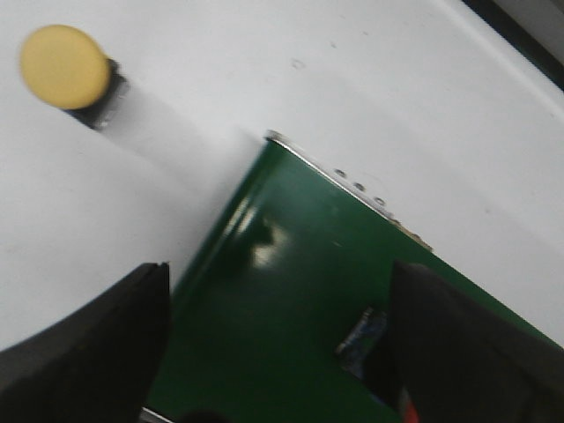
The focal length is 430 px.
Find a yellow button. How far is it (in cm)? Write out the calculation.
Location: (63, 65)
Endpoints: (36, 95), (91, 39)
Size in pixels = sqrt((91 - 36)^2 + (95 - 39)^2) = 78 px
True size ≈ 3.6 cm
Distance from the camera = focal length * true size / size in pixels = 430 * 3.6 / 78 = 19.8 cm
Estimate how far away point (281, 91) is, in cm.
30.2
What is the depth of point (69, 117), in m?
0.272
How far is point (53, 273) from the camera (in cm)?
27.2
